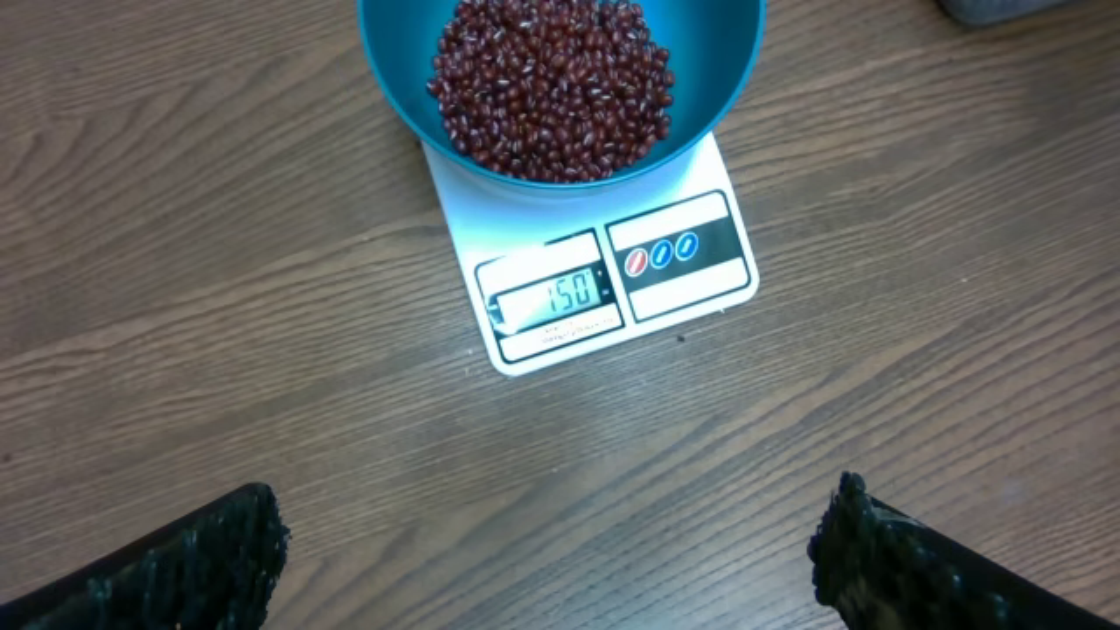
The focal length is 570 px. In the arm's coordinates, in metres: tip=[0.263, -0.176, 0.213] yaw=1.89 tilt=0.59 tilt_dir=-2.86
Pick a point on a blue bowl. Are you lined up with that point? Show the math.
Blue bowl: at (709, 28)
Where the gripper would land: (547, 431)
Error right in the image ≈ 0.074 m
Error up in the image ≈ 0.196 m
Image right, in the arm's axes = (cos(yaw), sin(yaw)) = (cos(1.89), sin(1.89)) = (-0.314, 0.949)
Image up, in the arm's axes = (-sin(yaw), cos(yaw)) = (-0.949, -0.314)
Move = error right * image right + error up * image up = 0.074 * (-0.314, 0.949) + 0.196 * (-0.949, -0.314) = (-0.209, 0.009) m
Target = tip + move = (0.263, -0.176) + (-0.209, 0.009) = (0.054, -0.167) m
Distance to move = sqrt((-0.209)^2 + 0.009^2) = 0.209 m
Lined up (within 0.02 m)? 0.209 >= 0.02, so no
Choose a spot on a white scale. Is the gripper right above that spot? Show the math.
White scale: at (597, 265)
Where the gripper would land: (547, 431)
Error right in the image ≈ 0.025 m
Error up in the image ≈ 0.090 m
Image right, in the arm's axes = (cos(yaw), sin(yaw)) = (cos(1.89), sin(1.89)) = (-0.314, 0.949)
Image up, in the arm's axes = (-sin(yaw), cos(yaw)) = (-0.949, -0.314)
Move = error right * image right + error up * image up = 0.025 * (-0.314, 0.949) + 0.090 * (-0.949, -0.314) = (-0.093, -0.005) m
Target = tip + move = (0.263, -0.176) + (-0.093, -0.005) = (0.170, -0.181) m
Distance to move = sqrt((-0.093)^2 + (-0.005)^2) = 0.093 m
Lined up (within 0.02 m)? 0.093 >= 0.02, so no
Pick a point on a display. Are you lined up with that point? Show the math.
Display: at (562, 296)
Where the gripper would land: (547, 431)
Error right in the image ≈ 0.007 m
Error up in the image ≈ 0.072 m
Image right, in the arm's axes = (cos(yaw), sin(yaw)) = (cos(1.89), sin(1.89)) = (-0.314, 0.949)
Image up, in the arm's axes = (-sin(yaw), cos(yaw)) = (-0.949, -0.314)
Move = error right * image right + error up * image up = 0.007 * (-0.314, 0.949) + 0.072 * (-0.949, -0.314) = (-0.071, -0.016) m
Target = tip + move = (0.263, -0.176) + (-0.071, -0.016) = (0.192, -0.192) m
Distance to move = sqrt((-0.071)^2 + (-0.016)^2) = 0.073 m
Lined up (within 0.02 m)? 0.073 >= 0.02, so no
